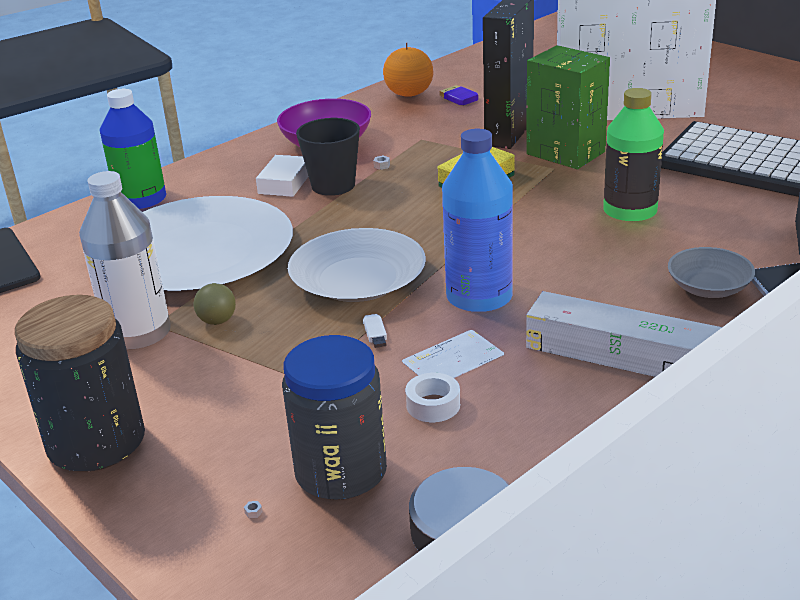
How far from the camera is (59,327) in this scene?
89.2cm

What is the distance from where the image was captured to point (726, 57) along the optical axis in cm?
168.2

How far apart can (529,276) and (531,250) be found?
0.183 feet

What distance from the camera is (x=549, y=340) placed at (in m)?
1.043

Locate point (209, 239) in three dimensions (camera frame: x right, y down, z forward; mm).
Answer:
(-223, -71, 1272)

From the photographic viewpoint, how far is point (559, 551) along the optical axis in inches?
26.48

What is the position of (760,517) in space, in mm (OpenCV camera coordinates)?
(299, 181, 903)

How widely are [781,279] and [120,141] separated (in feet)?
2.536

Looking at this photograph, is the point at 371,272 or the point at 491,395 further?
the point at 371,272

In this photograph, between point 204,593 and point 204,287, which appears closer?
point 204,593

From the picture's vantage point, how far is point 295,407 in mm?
849

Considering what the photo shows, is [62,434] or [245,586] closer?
[245,586]

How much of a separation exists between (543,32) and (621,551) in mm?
1256

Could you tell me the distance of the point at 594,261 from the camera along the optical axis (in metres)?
1.191

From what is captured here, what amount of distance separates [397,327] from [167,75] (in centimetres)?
148.1

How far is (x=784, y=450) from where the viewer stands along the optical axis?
2.901 ft

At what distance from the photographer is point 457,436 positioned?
954 mm
